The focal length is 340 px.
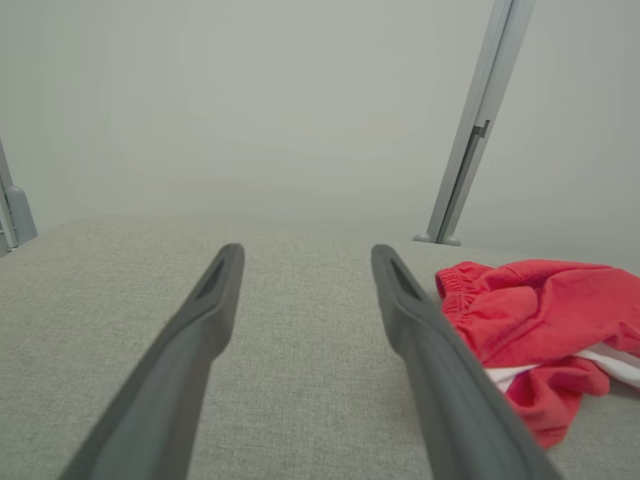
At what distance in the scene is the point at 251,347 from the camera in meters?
0.27

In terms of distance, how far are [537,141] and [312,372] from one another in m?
0.68

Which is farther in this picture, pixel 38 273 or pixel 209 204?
pixel 209 204

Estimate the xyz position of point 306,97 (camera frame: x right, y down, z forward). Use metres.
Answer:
(-0.027, -0.278, 0.641)

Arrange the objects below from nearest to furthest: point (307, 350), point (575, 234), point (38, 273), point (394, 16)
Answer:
point (307, 350) → point (38, 273) → point (394, 16) → point (575, 234)

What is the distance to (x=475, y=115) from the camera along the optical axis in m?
0.65

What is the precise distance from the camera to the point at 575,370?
22.5 cm

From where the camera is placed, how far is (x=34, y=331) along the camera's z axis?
10.24 inches

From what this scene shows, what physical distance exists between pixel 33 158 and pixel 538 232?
1.16 m

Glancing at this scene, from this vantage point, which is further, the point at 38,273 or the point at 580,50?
the point at 580,50

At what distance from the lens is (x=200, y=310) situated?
0.256 ft

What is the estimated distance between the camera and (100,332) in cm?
26.4

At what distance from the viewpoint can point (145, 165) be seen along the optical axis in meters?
0.72

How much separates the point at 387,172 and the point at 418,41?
0.25 m

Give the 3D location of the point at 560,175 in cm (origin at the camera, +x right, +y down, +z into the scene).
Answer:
(50.7, -13.7, 69.6)

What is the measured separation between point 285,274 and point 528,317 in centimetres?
22.1

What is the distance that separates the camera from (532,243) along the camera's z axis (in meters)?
0.78

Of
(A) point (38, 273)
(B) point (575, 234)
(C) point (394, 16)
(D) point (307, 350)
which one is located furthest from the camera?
(B) point (575, 234)

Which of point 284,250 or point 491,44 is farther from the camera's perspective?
point 491,44

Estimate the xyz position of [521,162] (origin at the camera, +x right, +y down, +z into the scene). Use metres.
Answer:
(0.418, -0.162, 0.688)

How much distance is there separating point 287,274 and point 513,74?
22.98 inches

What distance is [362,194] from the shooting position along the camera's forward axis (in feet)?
2.40

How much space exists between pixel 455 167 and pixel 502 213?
16.1 cm
